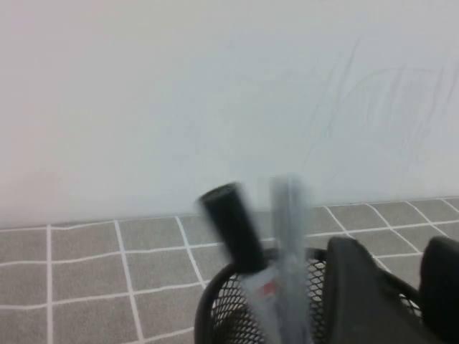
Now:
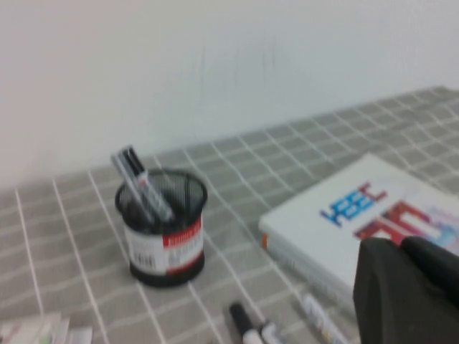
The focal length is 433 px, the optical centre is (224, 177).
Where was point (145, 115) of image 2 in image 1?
[231, 141]
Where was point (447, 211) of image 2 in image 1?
out of view
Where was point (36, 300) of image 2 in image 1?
out of view
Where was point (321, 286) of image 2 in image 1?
out of view
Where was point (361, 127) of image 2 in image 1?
out of view
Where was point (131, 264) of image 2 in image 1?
out of view
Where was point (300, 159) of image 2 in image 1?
out of view
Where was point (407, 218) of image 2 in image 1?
out of view
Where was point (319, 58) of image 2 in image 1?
out of view
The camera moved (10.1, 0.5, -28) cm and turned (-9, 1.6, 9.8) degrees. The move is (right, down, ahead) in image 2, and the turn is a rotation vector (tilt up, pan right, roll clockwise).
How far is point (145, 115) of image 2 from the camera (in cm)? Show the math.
Same point in image 1: (231, 141)
Lens distortion: small
With the camera's turn undone = (231, 141) rotated by (9, -1.6, -9.8) degrees = (207, 72)
Disparity in x = 207 − 145 = 62 px
Pixels from centre = 207 − 224 = -17 px
Depth = (focal length × move right − pixels from centre × move ahead) / disparity = (433 × 10.1 − (-17) × (-28)) / 62 = (4373.3 − 476) / 62 = 3897.3 / 62 = 62.9 cm
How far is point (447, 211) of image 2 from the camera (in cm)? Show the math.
Same point in image 1: out of view, so can't triangulate
Depth by eye ≈ 52.1 cm
